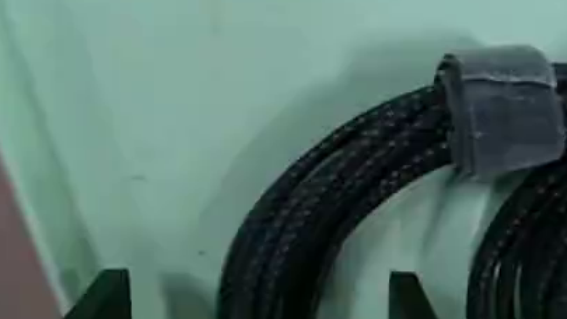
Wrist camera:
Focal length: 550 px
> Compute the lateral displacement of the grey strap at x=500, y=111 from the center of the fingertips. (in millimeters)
Right 56 millimeters.
